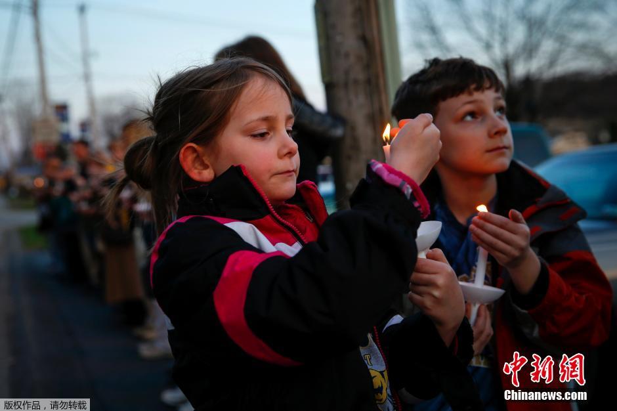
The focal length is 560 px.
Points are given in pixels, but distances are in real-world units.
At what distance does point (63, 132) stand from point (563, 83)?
66.6 ft

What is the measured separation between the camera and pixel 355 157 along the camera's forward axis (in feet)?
8.74

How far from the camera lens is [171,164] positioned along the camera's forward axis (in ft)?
4.69

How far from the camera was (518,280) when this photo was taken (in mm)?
1525

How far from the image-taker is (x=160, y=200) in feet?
5.03

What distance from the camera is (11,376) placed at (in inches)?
193

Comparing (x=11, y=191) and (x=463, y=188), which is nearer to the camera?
(x=463, y=188)

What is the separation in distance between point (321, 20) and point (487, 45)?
2118 centimetres

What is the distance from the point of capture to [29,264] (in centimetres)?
1268

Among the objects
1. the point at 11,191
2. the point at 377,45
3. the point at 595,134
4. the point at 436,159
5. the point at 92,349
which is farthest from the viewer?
the point at 11,191

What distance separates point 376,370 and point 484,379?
1.67ft

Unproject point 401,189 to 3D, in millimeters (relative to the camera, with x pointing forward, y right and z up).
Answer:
(1083, 180, 31)

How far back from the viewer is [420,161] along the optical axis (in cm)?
114

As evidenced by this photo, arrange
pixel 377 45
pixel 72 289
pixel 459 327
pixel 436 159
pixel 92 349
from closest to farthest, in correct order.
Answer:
pixel 436 159 < pixel 459 327 < pixel 377 45 < pixel 92 349 < pixel 72 289

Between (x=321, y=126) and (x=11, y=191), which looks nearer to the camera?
(x=321, y=126)

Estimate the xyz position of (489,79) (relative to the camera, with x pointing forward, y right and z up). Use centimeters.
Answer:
(177, 57, 40)

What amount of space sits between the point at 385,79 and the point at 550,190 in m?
1.03

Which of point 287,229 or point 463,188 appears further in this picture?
point 463,188

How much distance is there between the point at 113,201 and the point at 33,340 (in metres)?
5.12

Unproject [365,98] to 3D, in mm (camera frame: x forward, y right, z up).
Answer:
(2559, 260, 491)

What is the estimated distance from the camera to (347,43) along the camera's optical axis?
8.30 feet

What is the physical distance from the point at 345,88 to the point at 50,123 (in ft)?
63.3

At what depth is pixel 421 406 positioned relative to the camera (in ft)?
5.46
